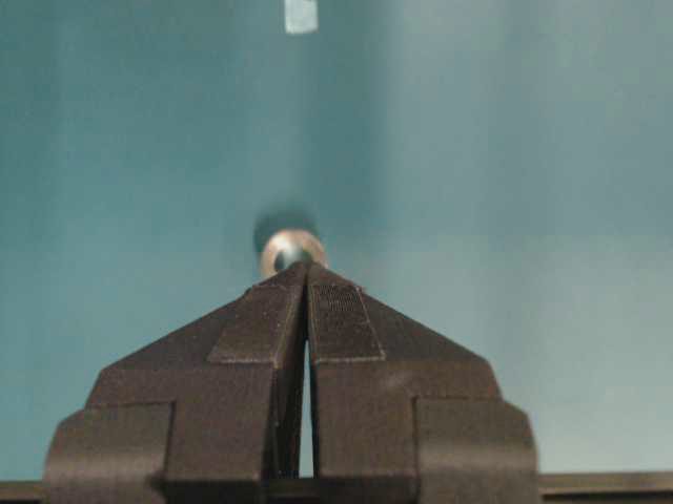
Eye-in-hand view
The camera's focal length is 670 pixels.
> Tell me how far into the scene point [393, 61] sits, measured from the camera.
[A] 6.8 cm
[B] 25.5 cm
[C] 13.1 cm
B
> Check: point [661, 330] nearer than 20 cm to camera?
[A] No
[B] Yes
A
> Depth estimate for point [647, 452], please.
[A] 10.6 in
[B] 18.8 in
A
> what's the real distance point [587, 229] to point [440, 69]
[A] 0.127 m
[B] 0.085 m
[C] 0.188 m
B
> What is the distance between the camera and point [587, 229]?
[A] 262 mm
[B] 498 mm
A
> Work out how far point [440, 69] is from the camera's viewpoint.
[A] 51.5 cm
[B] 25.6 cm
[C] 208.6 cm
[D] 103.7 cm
B
